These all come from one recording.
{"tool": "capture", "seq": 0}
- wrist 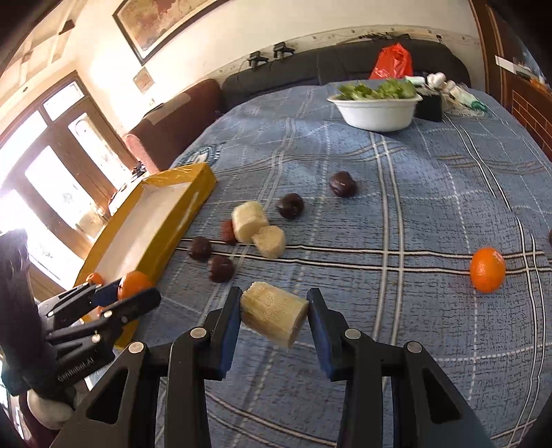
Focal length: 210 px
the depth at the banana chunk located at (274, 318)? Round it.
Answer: About 4 inches.
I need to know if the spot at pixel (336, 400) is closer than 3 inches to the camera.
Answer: No.
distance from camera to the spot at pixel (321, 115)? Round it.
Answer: About 15 inches.
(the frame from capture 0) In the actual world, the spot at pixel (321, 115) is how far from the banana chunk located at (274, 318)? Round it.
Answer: About 16 inches.
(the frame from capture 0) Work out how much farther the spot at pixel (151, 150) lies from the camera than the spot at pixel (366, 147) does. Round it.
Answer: About 37 inches.
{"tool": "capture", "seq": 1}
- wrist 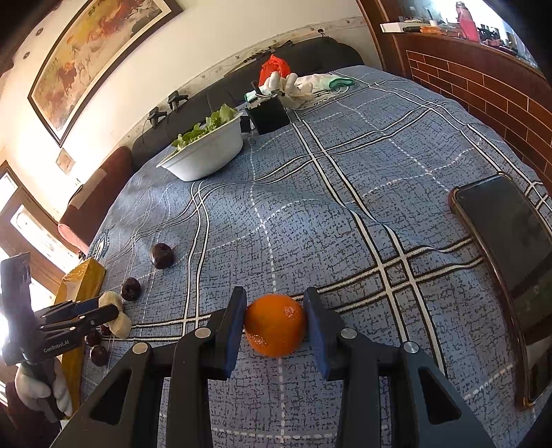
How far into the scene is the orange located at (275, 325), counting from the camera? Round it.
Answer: About 4 inches.
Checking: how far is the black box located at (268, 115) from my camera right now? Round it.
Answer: About 11 inches.
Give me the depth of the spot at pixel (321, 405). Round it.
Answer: About 3 inches.
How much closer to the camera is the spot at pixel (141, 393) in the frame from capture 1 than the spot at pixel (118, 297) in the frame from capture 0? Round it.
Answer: 4 inches.
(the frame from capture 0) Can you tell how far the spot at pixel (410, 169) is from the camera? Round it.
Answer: About 8 inches.
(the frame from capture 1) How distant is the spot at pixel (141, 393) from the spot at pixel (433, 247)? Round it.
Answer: About 6 inches.
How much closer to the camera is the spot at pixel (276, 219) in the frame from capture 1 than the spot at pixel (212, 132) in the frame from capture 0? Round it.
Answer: 15 inches.
